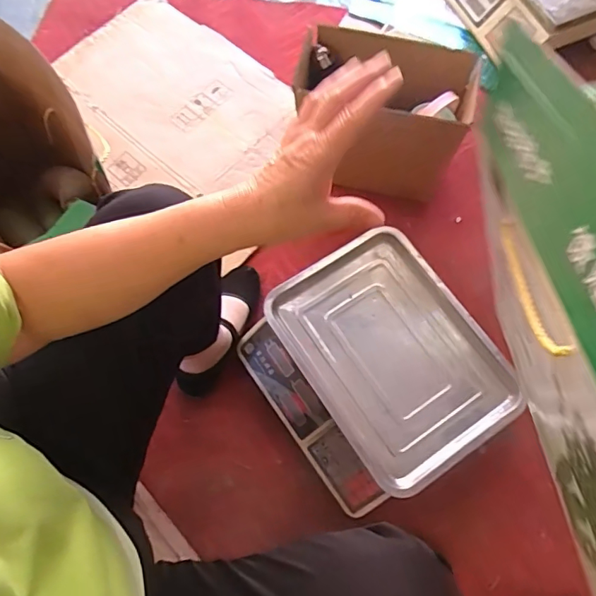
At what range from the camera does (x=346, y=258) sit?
0.768m

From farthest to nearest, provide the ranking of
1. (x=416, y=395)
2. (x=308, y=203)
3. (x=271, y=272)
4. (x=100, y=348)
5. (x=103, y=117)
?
1. (x=103, y=117)
2. (x=271, y=272)
3. (x=416, y=395)
4. (x=100, y=348)
5. (x=308, y=203)

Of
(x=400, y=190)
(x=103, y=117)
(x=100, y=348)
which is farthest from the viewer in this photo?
(x=103, y=117)

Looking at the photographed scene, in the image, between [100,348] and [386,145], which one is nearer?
[100,348]

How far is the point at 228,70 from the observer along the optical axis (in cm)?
103.4

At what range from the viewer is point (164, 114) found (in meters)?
1.027

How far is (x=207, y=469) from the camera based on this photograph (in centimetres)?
77.9

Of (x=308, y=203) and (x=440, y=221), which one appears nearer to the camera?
(x=308, y=203)

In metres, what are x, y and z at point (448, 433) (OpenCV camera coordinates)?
(0.213, 0.191, 0.684)

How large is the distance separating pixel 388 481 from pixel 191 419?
0.334 metres

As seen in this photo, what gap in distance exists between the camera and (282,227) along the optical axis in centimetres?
37.0

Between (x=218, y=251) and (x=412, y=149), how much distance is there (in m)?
0.470

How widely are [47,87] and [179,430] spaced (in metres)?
0.555

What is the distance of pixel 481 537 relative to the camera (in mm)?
722

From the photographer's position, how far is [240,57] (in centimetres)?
105.2

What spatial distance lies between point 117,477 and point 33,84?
57.5 cm

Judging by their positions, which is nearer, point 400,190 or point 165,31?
point 400,190

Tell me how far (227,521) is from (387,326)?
392mm

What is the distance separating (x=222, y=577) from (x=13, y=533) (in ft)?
0.669

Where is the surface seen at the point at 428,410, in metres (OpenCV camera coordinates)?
(0.189, 0.163, 0.698)

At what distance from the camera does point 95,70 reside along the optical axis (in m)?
1.050

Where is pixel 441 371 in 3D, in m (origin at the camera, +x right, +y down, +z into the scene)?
(0.214, 0.110, 0.719)

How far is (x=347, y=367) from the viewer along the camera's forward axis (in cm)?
72.6
